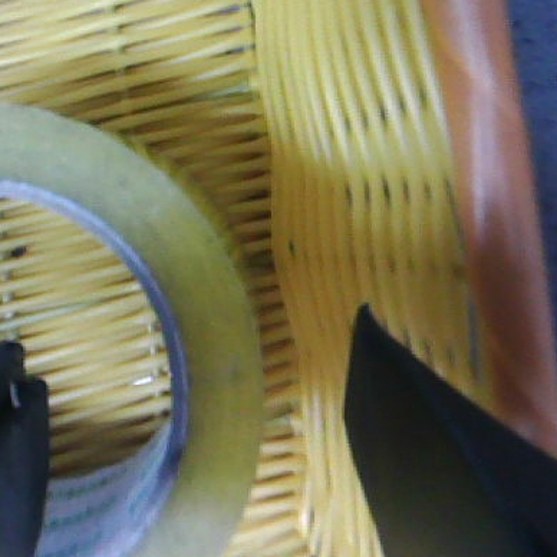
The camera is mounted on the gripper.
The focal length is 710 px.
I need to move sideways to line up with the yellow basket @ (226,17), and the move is 9mm right.
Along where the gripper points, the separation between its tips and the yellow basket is 89mm.
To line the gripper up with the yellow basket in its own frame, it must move 50mm up.
